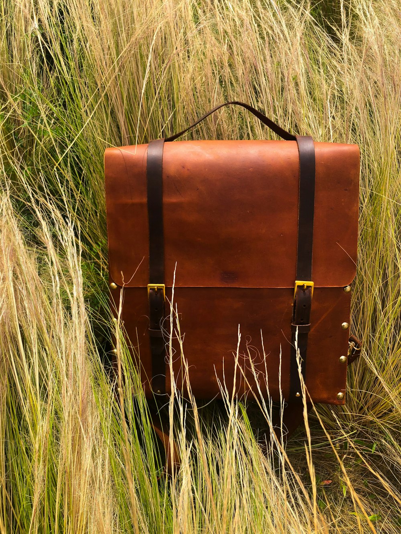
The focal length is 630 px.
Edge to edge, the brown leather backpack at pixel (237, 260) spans 35.1 cm.
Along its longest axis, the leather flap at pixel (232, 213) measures 32.9 cm.
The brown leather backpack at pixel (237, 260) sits 83.4 cm from the camera.
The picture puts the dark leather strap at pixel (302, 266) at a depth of 83.4 cm.
